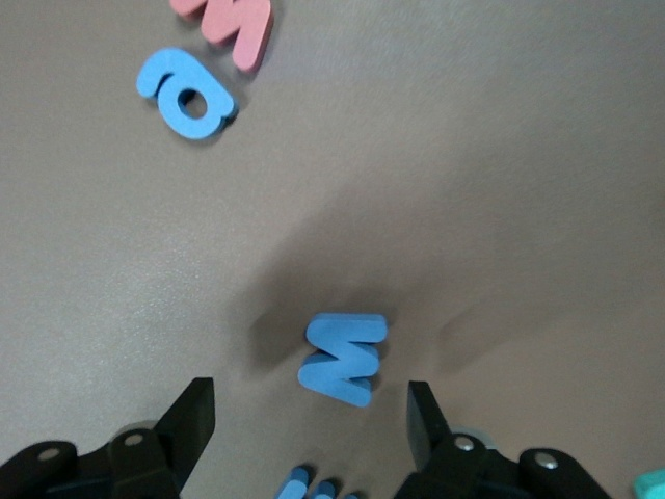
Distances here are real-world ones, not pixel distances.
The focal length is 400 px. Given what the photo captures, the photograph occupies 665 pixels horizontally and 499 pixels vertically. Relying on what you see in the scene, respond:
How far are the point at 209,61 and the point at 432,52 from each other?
81mm

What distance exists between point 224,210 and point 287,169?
0.03 m

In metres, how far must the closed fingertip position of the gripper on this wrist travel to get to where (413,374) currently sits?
0.04

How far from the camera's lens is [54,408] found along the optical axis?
0.18m

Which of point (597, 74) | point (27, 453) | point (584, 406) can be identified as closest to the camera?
point (27, 453)

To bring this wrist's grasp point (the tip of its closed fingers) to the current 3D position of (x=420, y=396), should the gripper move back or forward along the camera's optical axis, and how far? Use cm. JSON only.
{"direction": "back", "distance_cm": 2.5}

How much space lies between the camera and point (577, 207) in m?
0.15

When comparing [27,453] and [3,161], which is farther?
[3,161]

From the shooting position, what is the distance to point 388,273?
0.16m

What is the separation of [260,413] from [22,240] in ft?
0.40

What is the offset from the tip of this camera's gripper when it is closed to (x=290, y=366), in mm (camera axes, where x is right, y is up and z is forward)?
(-9, 14, 7)

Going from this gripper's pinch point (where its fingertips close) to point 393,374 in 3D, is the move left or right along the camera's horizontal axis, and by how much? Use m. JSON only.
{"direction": "right", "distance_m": 0.035}

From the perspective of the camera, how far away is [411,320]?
0.17 m

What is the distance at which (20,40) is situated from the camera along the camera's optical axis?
0.15m

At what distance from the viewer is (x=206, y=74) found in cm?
14.0

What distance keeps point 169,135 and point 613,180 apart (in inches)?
6.64

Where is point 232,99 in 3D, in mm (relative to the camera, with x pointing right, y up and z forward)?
(-37, 55, 142)

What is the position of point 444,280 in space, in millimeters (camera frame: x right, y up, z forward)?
(43, -10, 161)

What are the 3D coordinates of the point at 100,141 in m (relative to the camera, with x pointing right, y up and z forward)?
(-0.090, 0.043, 0.153)

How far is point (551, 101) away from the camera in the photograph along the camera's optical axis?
145mm

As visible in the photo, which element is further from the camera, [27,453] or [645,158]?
[645,158]

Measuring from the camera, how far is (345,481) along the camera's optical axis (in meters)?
0.18

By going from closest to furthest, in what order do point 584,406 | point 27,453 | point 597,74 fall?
point 27,453, point 597,74, point 584,406

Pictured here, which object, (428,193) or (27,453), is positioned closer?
(27,453)

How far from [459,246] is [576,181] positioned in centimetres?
4.9

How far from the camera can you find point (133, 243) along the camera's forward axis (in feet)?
0.53

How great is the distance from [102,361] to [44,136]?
94 millimetres
